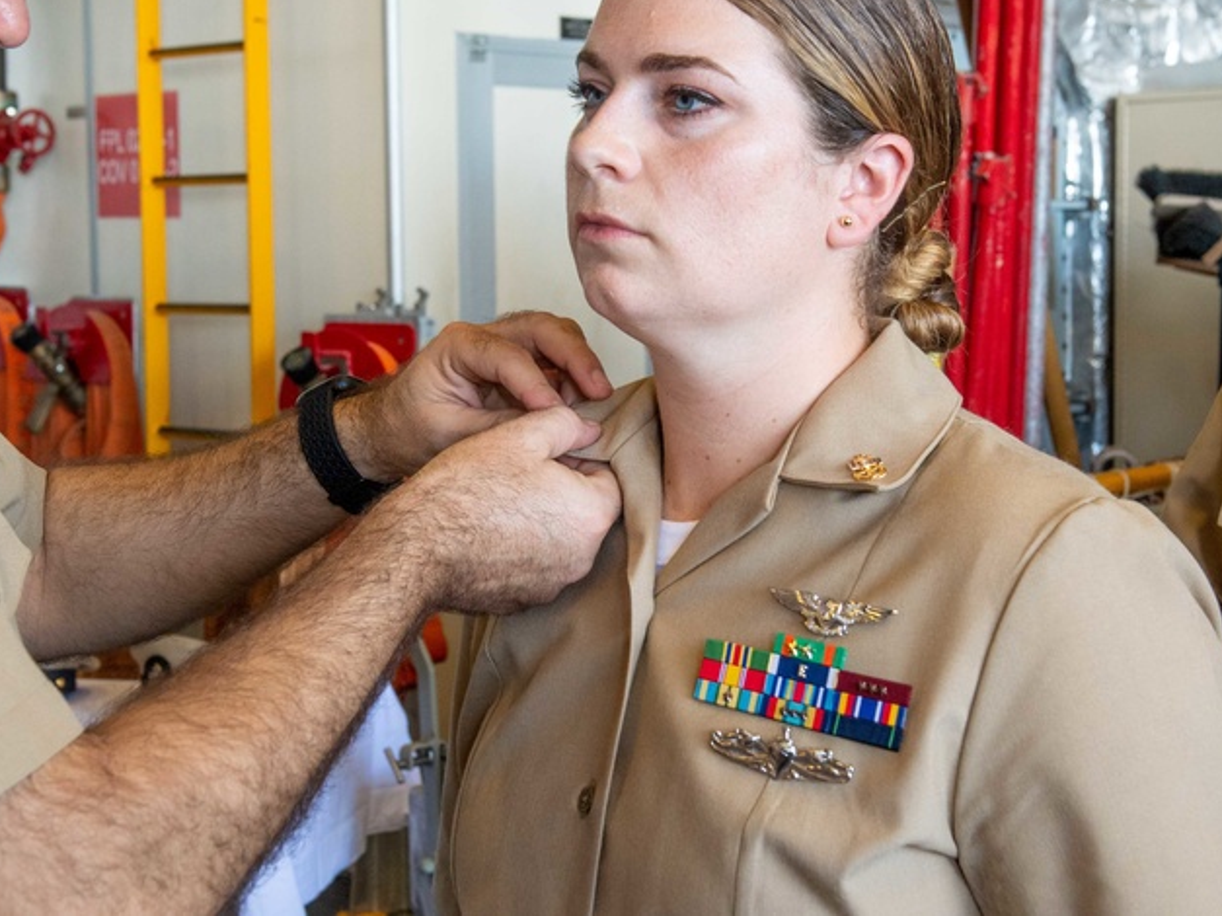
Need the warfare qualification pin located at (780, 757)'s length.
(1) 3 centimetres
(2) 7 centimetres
(2)
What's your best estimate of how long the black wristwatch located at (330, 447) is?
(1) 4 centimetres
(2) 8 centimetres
(2)
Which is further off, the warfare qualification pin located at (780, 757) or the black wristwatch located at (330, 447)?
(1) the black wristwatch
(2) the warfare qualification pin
(1)
